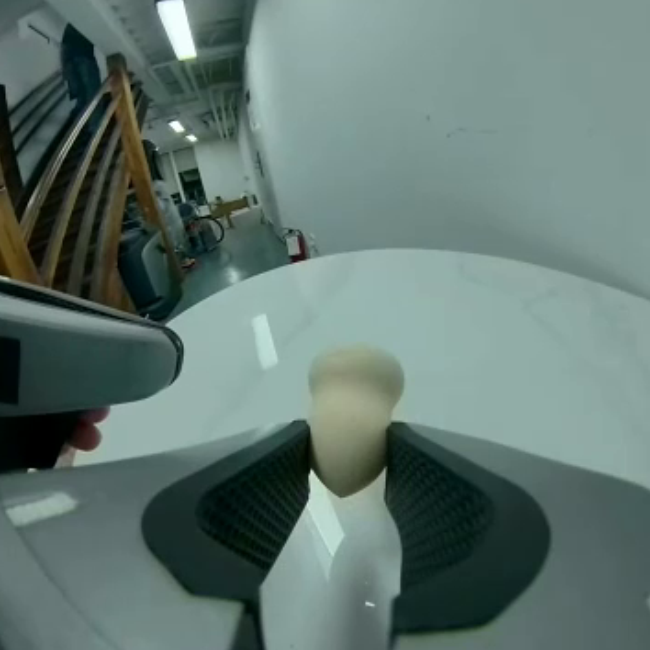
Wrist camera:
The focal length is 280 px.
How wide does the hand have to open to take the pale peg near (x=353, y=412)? 0.031 m
